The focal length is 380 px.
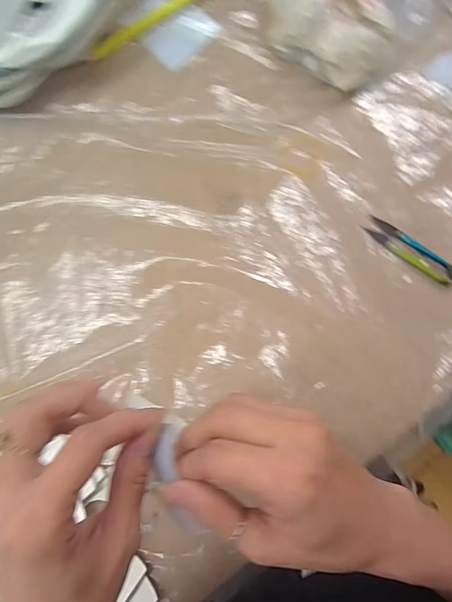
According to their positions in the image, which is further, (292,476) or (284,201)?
(284,201)

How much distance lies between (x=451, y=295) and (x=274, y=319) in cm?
16.4

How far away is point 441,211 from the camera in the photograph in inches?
14.75

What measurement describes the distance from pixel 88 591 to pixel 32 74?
44.1 centimetres

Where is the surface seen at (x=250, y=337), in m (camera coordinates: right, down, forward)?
(0.024, 0.036, 0.375)

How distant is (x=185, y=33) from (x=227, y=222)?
21.1cm

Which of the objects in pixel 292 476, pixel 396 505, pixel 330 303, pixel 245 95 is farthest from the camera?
pixel 245 95

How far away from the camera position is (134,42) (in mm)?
425

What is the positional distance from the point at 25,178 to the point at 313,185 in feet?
0.94

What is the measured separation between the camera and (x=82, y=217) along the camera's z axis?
0.40m

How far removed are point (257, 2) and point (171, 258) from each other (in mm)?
279

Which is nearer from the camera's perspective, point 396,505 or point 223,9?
point 396,505

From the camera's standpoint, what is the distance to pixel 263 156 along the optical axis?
0.40 meters

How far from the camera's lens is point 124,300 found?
384 millimetres

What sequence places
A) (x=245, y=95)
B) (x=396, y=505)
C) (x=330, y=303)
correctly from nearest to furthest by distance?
(x=396, y=505), (x=330, y=303), (x=245, y=95)

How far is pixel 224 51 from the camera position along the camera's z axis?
16.43 inches

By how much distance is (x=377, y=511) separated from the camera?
0.630ft

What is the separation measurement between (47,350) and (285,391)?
239 mm

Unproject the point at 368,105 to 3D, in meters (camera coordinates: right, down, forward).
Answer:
(0.143, -0.196, 0.401)

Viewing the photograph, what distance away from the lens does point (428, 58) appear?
403 mm

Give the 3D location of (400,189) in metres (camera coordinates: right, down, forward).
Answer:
(0.169, -0.107, 0.382)

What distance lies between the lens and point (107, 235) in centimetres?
39.5

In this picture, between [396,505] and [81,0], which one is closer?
[396,505]
